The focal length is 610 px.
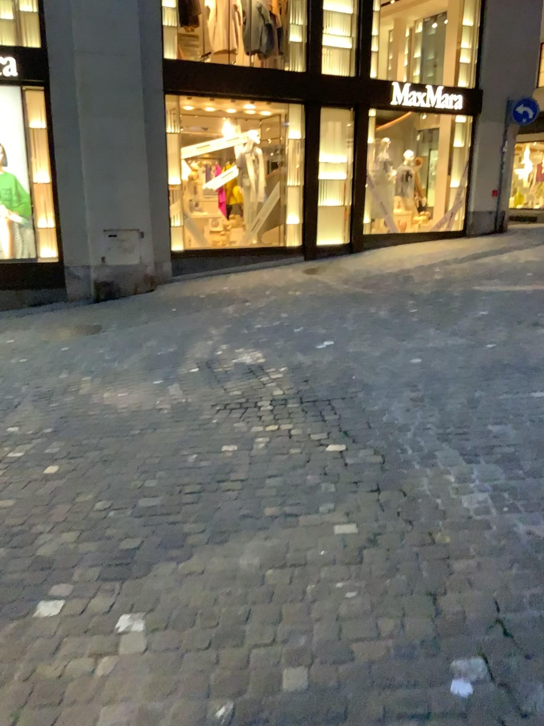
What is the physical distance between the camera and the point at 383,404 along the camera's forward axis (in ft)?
13.4

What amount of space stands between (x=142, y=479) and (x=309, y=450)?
916 mm

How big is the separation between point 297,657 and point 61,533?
1310mm

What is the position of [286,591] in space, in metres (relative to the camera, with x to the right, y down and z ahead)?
(0.05, 0.80, 2.15)

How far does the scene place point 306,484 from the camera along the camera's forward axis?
2976mm

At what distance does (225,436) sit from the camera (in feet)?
12.3

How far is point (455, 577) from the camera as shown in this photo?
2.16 m

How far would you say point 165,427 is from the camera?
4.01m

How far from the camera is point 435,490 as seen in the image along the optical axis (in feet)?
9.23

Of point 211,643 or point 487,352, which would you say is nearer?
point 211,643

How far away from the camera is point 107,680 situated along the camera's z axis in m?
1.78

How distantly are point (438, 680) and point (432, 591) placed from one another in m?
0.43

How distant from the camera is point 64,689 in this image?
1761 millimetres

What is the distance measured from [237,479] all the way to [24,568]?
1.08 m

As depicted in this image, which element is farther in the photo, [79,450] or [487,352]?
[487,352]

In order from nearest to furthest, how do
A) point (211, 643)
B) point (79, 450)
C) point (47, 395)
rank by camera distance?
point (211, 643) → point (79, 450) → point (47, 395)

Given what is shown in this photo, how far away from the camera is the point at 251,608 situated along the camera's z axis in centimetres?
207

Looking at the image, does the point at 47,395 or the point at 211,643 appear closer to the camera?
the point at 211,643

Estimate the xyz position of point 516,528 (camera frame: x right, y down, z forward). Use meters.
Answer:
(0.97, 0.66, 2.45)

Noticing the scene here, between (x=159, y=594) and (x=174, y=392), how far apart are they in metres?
2.68

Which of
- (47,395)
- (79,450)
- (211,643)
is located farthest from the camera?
(47,395)

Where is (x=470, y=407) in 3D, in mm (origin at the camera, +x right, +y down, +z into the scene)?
(1251, 280, 3873)

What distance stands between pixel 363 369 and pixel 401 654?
3.23 m
